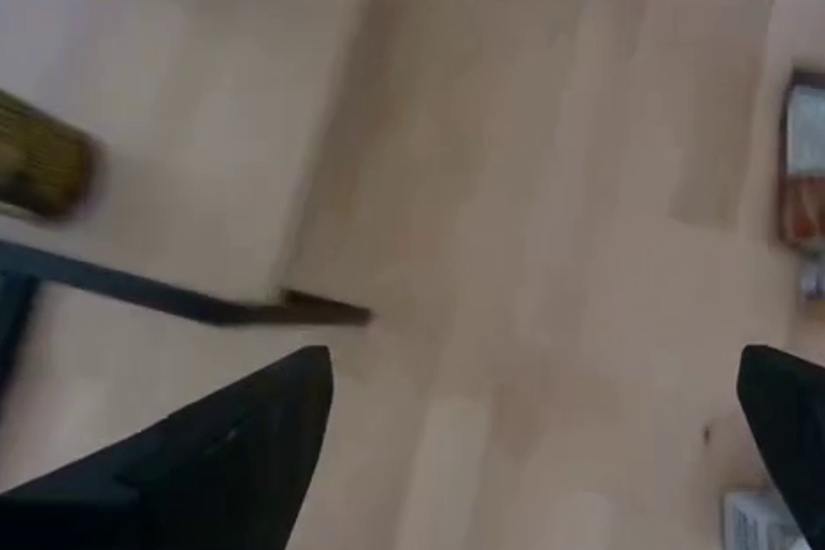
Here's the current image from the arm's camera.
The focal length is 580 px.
### Where is the green-lidded jar at (2, 159) relative to my fingertips, in my own frame? Reply in plain English.
20.2 cm to the left, 2.2 cm up and 12.9 cm forward, relative to the hand.

